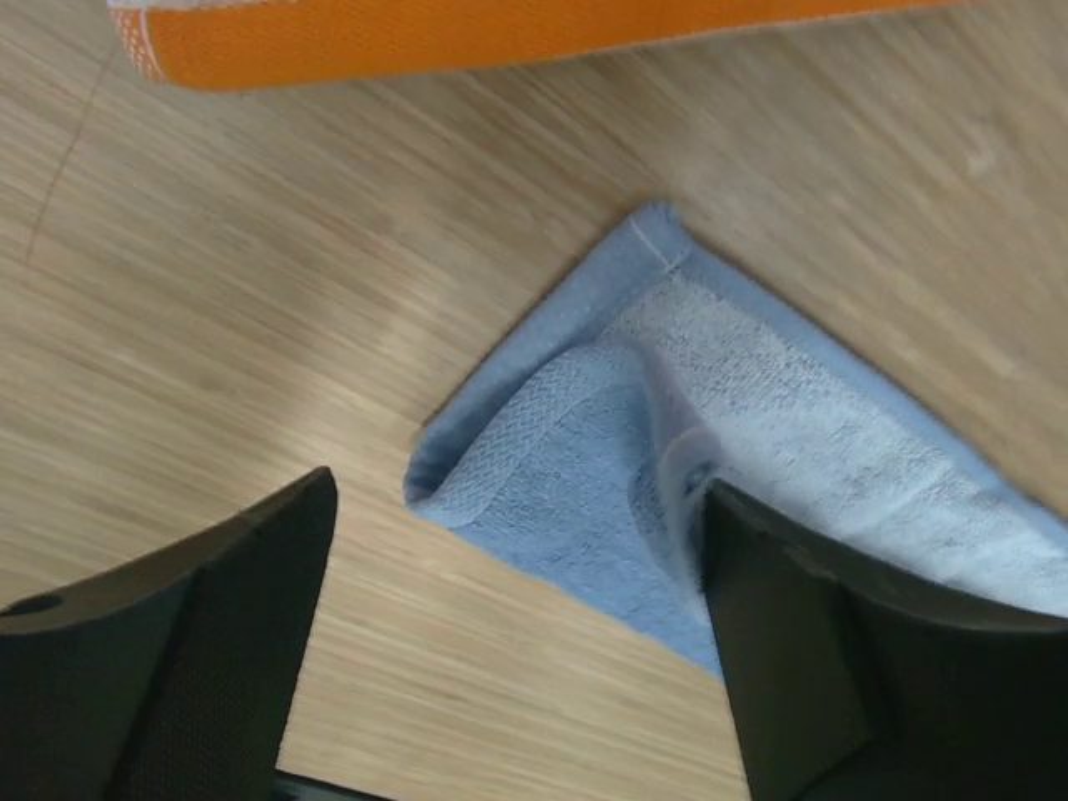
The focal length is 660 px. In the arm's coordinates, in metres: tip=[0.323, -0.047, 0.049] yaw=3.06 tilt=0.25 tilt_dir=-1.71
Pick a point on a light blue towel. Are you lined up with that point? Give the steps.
Light blue towel: pixel (551, 426)
Spot straight below the gripper: (520, 433)
Error right in the picture: about 0.008 m
Error up in the picture: about 0.001 m
Picture right, in the arm's axes = (cos(yaw), sin(yaw)) = (cos(3.06), sin(3.06)) = (-0.997, 0.082)
Picture up, in the arm's axes = (-sin(yaw), cos(yaw)) = (-0.082, -0.997)
Move = error right * picture right + error up * picture up = 0.008 * (-0.997, 0.082) + 0.001 * (-0.082, -0.997) = (-0.008, 0.000) m
New position = tip + move = (0.323, -0.047) + (-0.008, 0.000) = (0.315, -0.047) m
Distance to move = sqrt((-0.008)^2 + 0.000^2) = 0.008 m
Lined up (within 0.02 m)? 0.008 < 0.02, so yes
